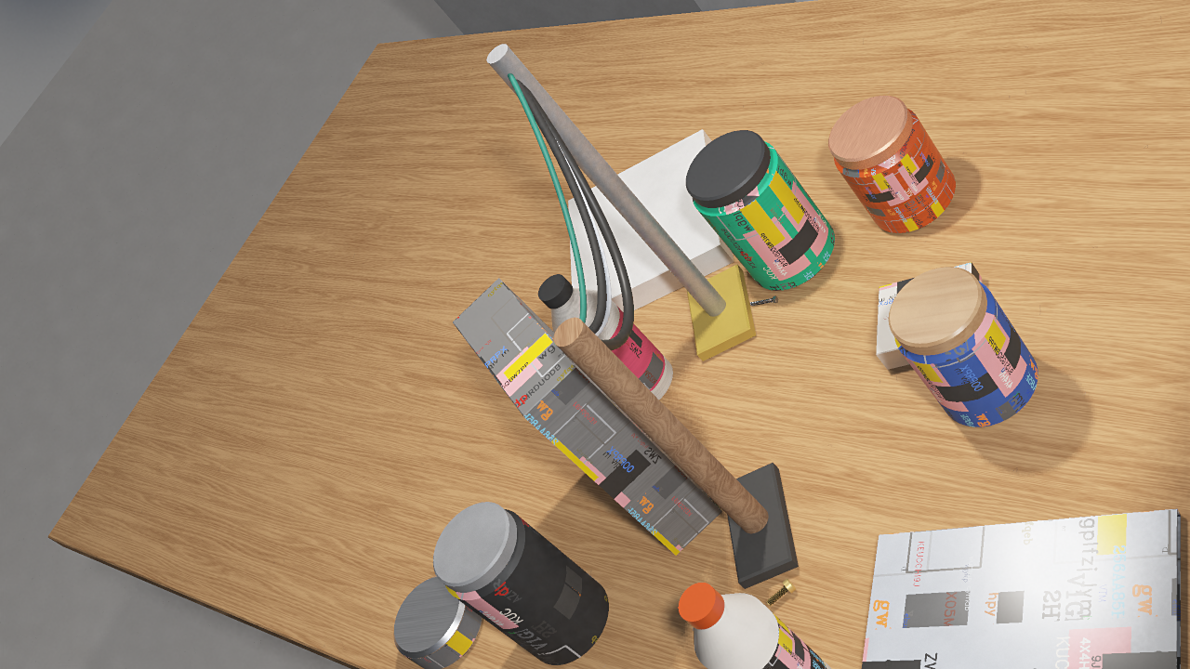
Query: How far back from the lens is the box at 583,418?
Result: About 1136 millimeters.
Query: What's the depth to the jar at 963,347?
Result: Roughly 1075 millimeters.
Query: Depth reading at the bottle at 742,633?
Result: About 1006 millimeters.
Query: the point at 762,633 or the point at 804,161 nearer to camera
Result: The point at 762,633 is nearer.
